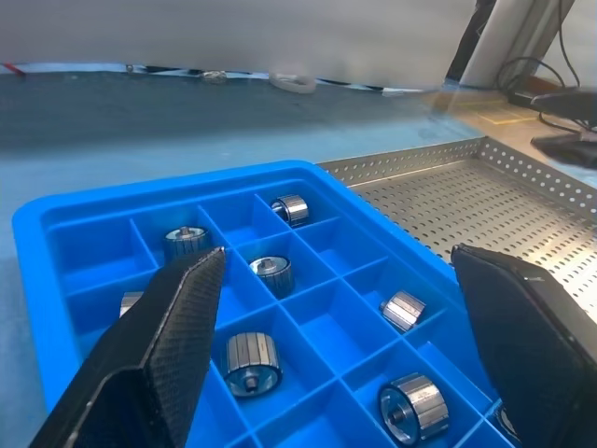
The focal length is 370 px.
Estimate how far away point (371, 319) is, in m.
0.228
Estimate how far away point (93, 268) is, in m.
0.236
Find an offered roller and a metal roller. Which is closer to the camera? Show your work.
Offered roller: pixel (252, 371), depth ≈ 18.4 cm
Metal roller: pixel (403, 310), depth ≈ 23.5 cm
Depths: 18.4 < 23.5
Closer to the camera: offered roller
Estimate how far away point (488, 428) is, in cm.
17.8
